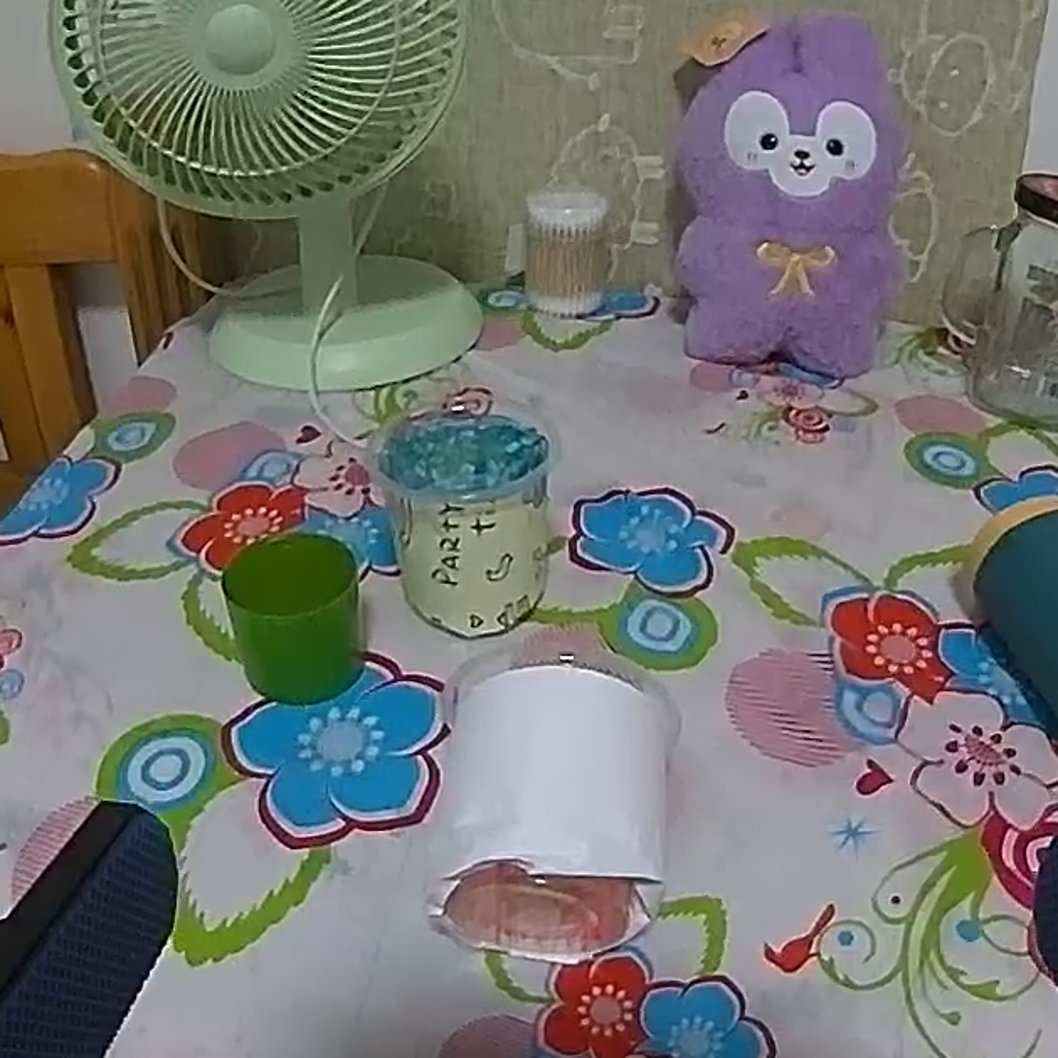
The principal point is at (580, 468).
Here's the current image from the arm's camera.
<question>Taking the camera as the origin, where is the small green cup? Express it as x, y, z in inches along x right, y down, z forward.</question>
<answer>(-4.7, 1.2, 15.4)</answer>
